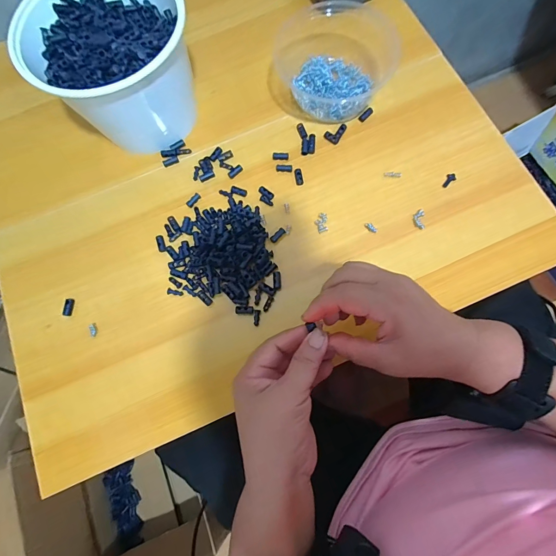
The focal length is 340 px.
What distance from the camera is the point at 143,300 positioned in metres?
0.378

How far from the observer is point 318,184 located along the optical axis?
39.6 cm

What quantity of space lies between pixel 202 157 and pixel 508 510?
0.436 m

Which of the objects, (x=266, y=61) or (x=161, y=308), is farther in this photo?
(x=266, y=61)

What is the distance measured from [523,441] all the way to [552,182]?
84.4 cm

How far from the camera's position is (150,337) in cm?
36.7

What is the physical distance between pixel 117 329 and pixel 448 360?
1.062 ft

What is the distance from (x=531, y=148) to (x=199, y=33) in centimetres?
84.0

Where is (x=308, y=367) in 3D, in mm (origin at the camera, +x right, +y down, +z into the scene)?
(23, 69, 252)

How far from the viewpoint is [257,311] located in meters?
0.357

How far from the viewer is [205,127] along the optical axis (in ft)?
1.437

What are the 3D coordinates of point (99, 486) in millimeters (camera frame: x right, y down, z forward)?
(-381, 451, 733)

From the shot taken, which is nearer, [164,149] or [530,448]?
[530,448]

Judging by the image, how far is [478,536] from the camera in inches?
7.90

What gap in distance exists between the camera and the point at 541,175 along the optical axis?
33.52 inches

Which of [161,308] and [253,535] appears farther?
[161,308]

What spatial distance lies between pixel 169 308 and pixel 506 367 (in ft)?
1.028

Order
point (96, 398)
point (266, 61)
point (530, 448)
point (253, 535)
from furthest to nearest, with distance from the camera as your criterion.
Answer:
1. point (266, 61)
2. point (96, 398)
3. point (530, 448)
4. point (253, 535)

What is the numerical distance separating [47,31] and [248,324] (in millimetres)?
365

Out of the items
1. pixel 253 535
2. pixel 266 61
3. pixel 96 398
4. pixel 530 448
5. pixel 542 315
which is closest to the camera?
pixel 253 535

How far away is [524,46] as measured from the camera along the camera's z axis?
94.2 centimetres

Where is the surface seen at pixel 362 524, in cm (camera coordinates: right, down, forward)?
(7.2, 21.2, 27.6)

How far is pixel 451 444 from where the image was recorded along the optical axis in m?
0.290
